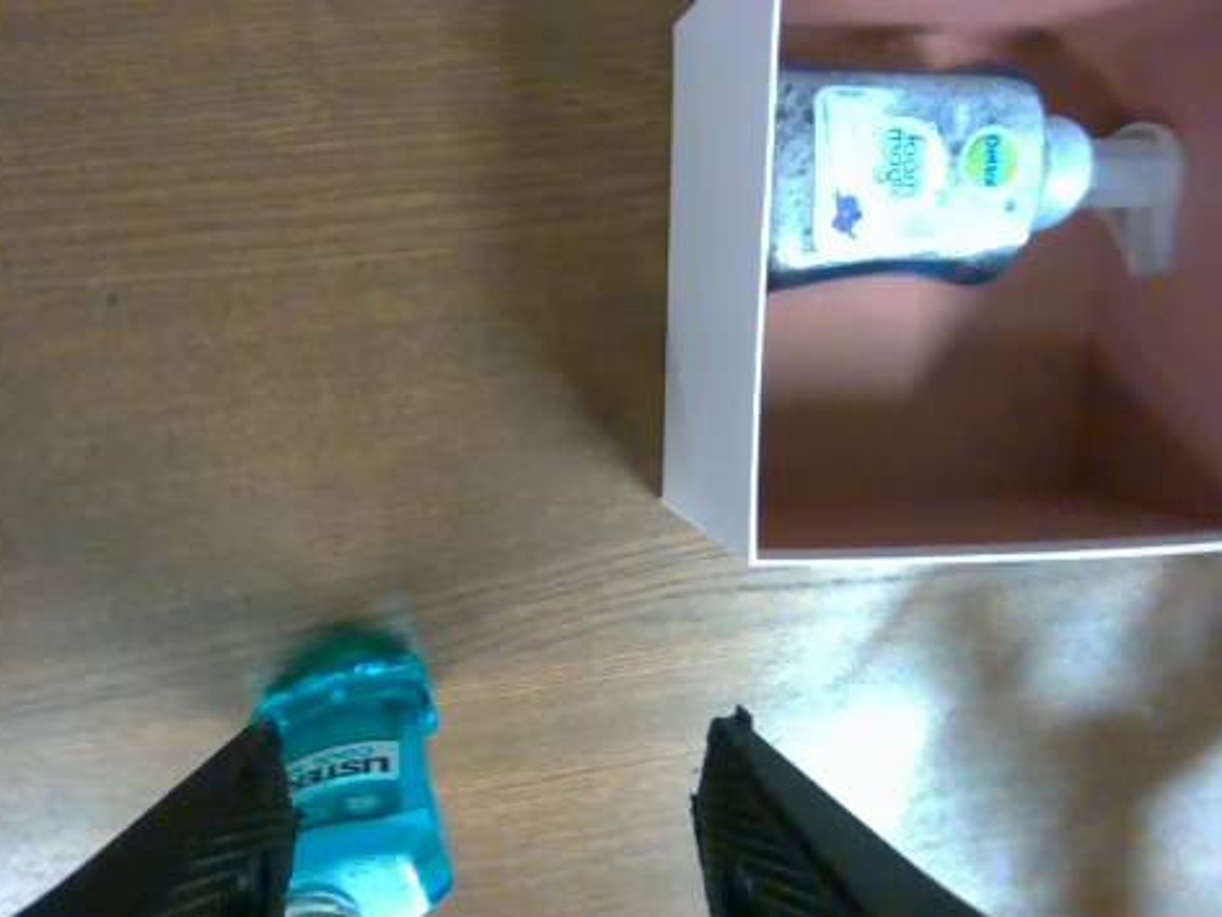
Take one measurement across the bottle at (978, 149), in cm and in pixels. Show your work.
Actual size ≈ 7.1 cm
Opposite edges: (973, 280), (981, 76)
Apparent size = √((981 − 973)² + (280 − 76)²) = 204 px
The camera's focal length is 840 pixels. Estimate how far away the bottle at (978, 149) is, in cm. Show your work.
Depth = focal length × actual size / apparent size = 840 × 7.1 / 204 = 29.2 cm
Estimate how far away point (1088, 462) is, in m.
0.362
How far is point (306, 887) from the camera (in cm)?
21.6
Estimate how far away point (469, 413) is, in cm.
33.9
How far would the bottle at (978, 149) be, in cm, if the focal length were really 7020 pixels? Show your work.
Depth = focal length × actual size / apparent size = 7020 × 7.1 / 204 = 244.3 cm
